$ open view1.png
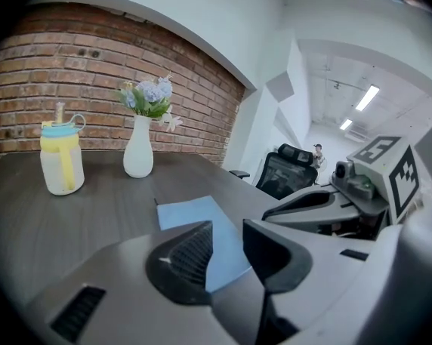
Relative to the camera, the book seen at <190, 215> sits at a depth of 0.271 meters.
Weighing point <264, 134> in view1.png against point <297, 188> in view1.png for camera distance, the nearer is point <297, 188> in view1.png.
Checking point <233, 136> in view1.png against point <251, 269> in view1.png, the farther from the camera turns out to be point <233, 136> in view1.png.
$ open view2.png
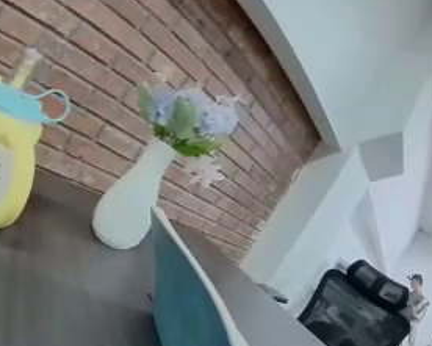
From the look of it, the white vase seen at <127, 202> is 0.401 meters from the camera.
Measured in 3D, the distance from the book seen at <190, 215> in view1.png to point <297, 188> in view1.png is 1.039 meters.
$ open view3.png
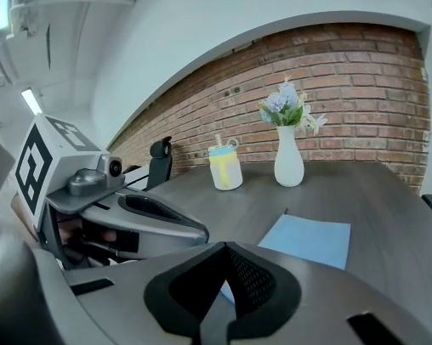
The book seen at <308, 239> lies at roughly 0.188 meters from the camera.
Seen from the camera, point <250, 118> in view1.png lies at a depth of 0.919 meters.
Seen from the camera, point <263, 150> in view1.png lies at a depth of 1.274 meters.
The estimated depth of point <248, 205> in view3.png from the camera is 0.370 meters.
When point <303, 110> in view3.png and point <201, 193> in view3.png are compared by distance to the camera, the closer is point <303, 110> in view3.png.
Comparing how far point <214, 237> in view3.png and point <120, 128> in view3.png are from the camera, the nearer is point <214, 237> in view3.png.
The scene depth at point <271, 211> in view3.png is 0.310 meters.
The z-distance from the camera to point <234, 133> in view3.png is 0.793 meters.
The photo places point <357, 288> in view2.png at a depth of 1.013 meters.
